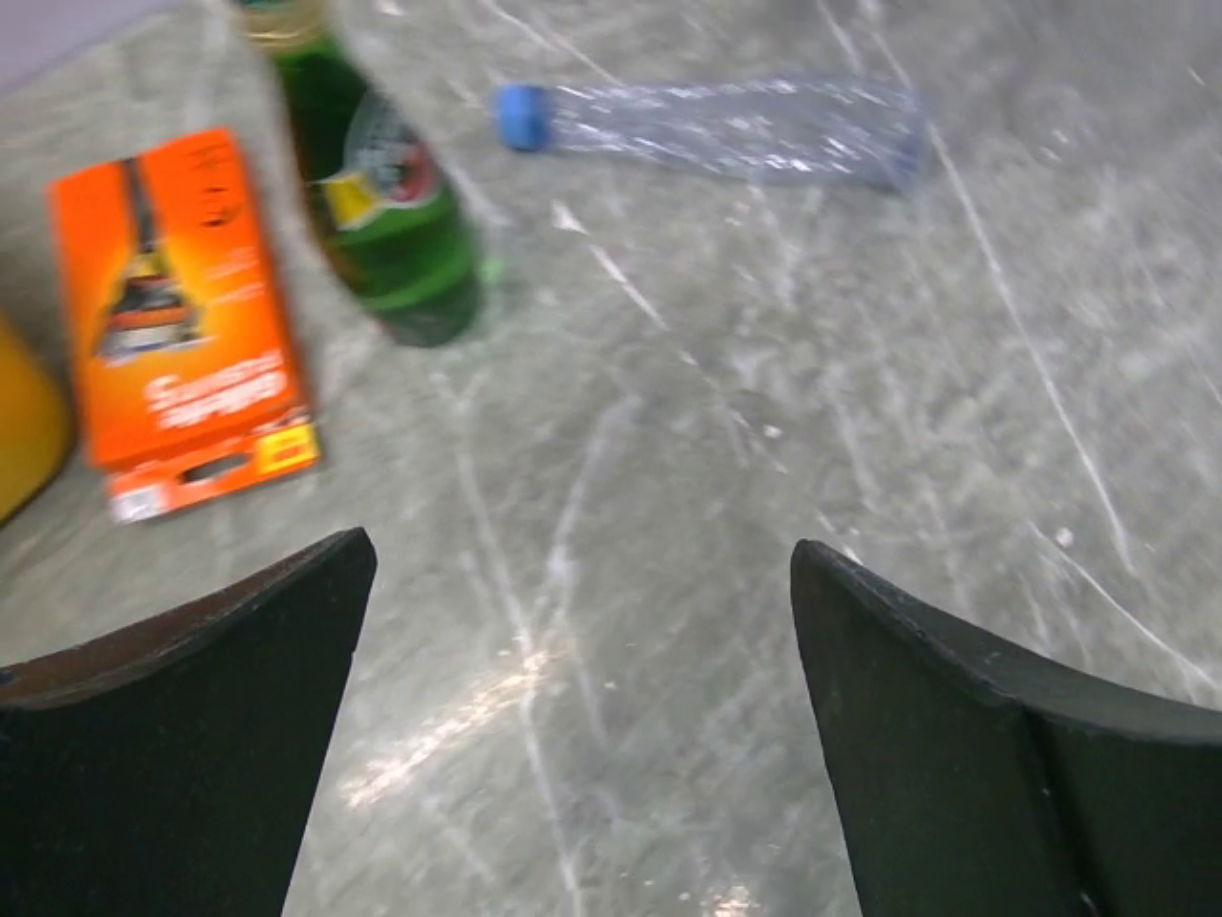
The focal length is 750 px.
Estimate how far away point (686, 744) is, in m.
0.33
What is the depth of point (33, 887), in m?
0.07
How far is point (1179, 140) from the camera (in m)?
0.41
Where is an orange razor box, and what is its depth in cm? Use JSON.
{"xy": [193, 405], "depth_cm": 36.0}
